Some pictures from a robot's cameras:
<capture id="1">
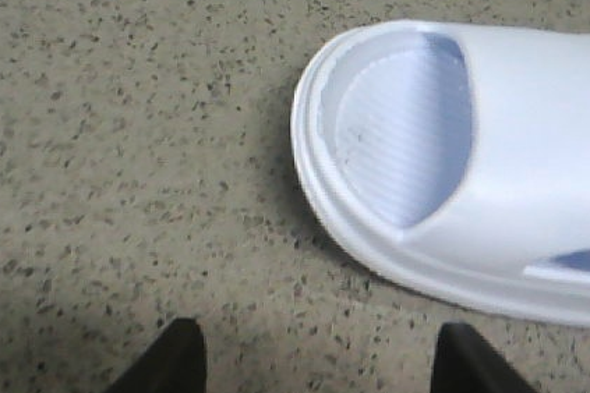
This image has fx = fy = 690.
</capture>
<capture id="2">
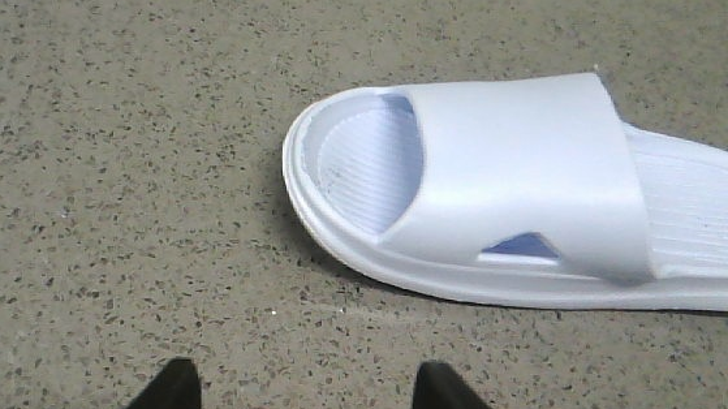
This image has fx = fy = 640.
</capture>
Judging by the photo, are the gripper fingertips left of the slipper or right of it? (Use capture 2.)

left

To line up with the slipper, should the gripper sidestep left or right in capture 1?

right

